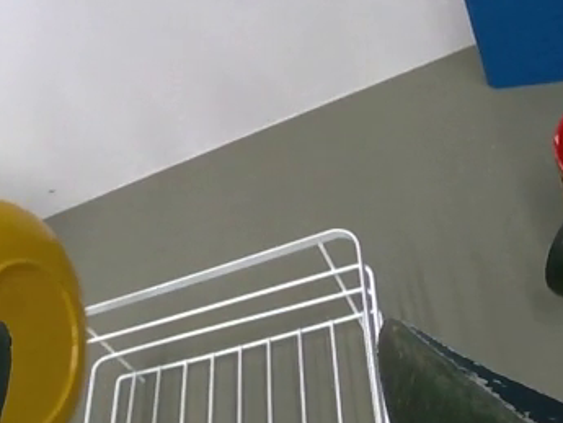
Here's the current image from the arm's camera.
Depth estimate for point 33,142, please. 0.78 m
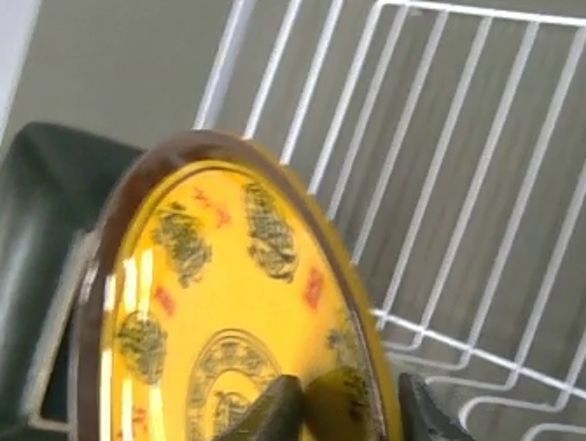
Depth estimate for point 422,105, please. 0.44 m
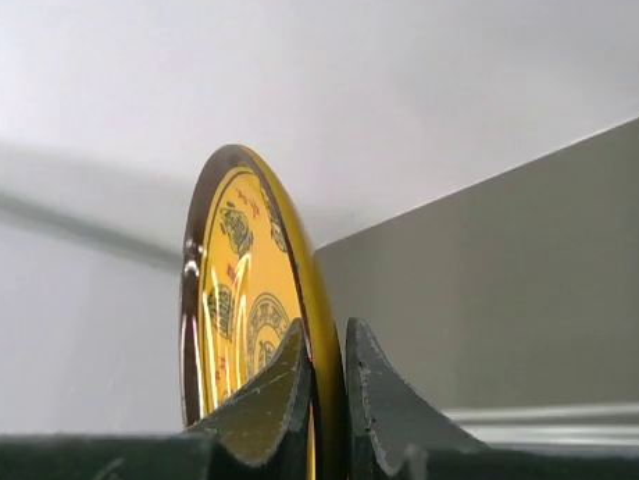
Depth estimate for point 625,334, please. 0.43 m
